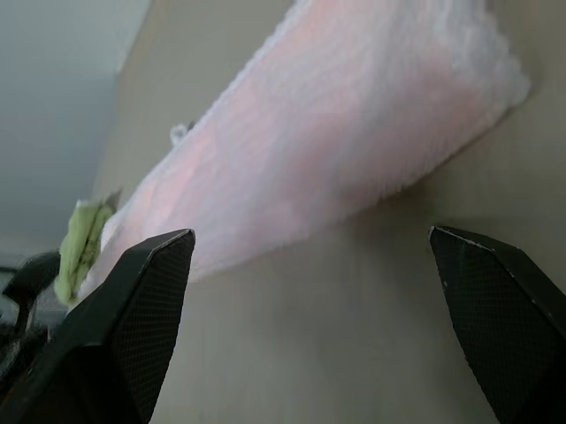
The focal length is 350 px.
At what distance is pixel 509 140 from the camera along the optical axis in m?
0.09

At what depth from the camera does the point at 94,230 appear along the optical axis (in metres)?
0.52

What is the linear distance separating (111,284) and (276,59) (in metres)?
0.15

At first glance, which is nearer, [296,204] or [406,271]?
[406,271]

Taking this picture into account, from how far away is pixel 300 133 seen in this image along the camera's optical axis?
0.492 ft

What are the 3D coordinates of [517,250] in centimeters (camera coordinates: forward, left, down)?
(7.4, -5.1, 0.8)

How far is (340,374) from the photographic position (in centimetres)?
11.5

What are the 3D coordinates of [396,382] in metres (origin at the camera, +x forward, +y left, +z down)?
(0.097, -0.033, 0.048)

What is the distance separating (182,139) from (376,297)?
0.21 metres

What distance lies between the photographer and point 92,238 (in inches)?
20.28

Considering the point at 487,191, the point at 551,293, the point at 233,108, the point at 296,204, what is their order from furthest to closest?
the point at 233,108
the point at 296,204
the point at 487,191
the point at 551,293

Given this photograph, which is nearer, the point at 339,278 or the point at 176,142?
the point at 339,278

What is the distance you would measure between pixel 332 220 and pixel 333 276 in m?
0.02

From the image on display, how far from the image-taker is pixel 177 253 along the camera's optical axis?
0.09 m

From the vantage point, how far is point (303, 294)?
135 millimetres

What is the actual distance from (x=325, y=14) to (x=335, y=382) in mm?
144

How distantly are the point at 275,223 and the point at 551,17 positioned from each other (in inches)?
4.39

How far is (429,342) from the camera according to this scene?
9.2cm

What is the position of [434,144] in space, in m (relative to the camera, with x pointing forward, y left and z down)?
(0.101, -0.046, -0.019)

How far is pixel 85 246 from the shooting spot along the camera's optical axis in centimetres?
51.2

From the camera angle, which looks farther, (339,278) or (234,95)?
(234,95)

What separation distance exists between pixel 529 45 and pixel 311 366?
11.7cm

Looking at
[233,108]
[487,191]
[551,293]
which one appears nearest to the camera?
[551,293]
